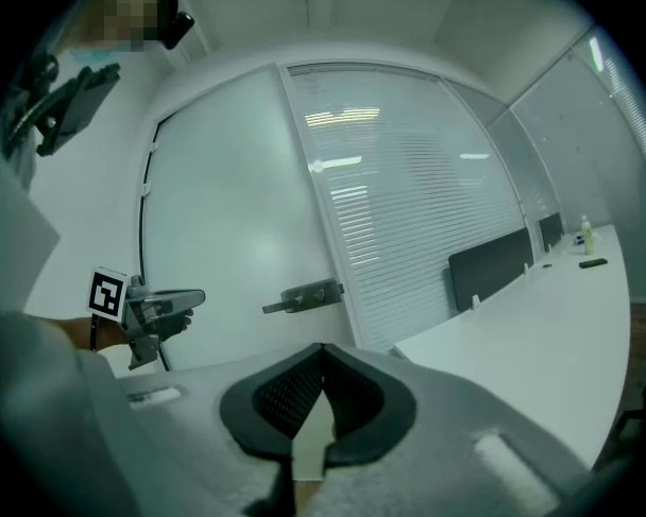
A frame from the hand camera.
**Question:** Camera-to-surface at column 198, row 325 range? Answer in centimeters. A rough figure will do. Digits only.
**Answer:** 52

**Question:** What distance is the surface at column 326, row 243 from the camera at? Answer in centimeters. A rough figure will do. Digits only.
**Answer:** 55

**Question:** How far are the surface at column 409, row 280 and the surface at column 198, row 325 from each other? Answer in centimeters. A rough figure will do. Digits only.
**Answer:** 84

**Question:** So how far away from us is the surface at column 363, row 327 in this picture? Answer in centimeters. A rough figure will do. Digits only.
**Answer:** 51

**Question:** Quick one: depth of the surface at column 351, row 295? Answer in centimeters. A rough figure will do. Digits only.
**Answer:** 52

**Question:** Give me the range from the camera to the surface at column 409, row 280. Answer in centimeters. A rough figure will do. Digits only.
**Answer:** 54

